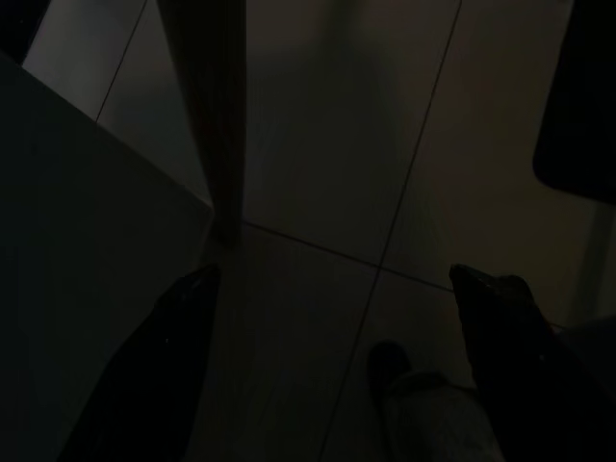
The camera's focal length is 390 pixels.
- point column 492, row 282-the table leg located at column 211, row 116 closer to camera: point column 492, row 282
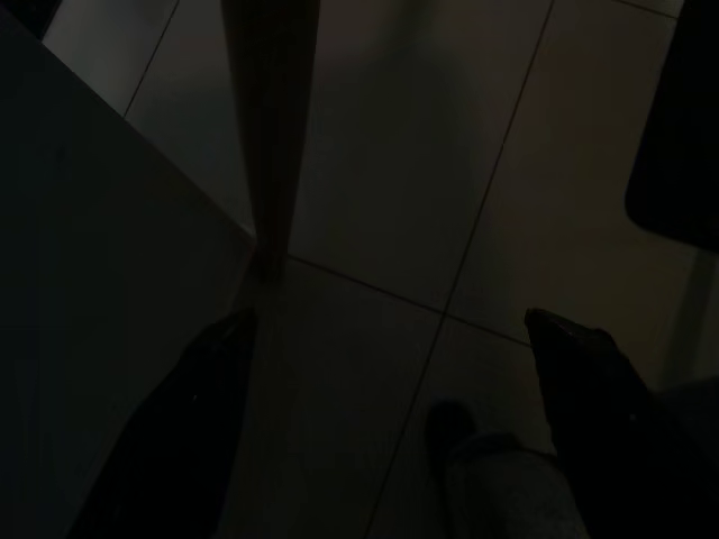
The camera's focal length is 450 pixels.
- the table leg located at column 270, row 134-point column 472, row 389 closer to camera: table leg located at column 270, row 134
